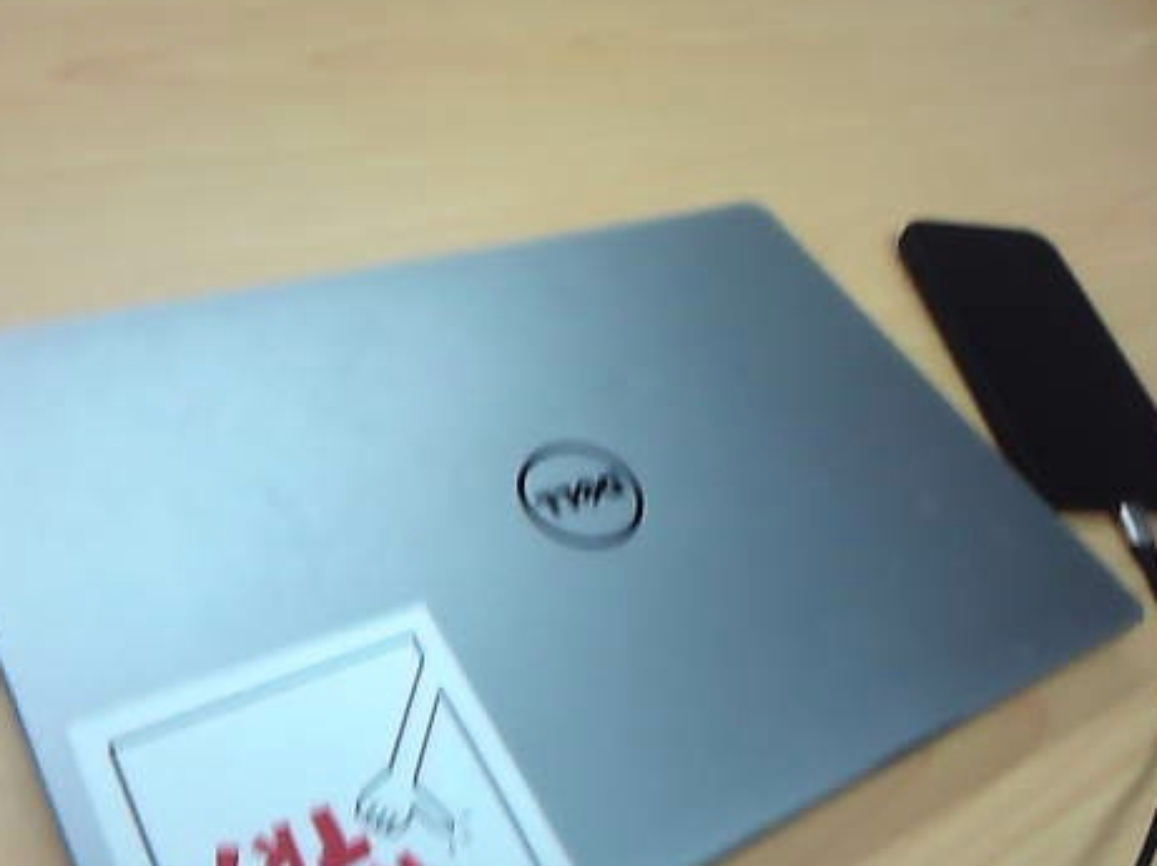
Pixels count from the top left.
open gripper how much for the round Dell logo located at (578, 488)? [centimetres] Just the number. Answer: 4.0
